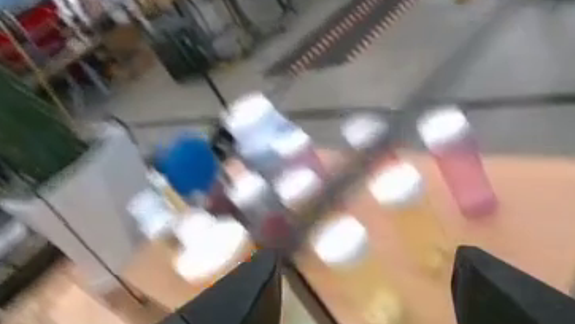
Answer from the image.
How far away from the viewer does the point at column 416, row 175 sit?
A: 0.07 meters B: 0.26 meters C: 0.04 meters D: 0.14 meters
B
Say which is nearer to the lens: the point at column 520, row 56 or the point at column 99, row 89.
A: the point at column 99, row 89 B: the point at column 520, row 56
B
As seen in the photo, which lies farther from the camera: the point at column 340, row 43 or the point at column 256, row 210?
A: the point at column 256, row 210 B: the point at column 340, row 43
B
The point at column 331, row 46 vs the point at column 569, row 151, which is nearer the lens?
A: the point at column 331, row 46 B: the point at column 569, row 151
B
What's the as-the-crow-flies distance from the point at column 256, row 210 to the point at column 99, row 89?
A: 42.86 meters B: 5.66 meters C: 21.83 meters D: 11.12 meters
B
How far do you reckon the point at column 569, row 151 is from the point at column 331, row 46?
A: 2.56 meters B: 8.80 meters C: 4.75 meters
A
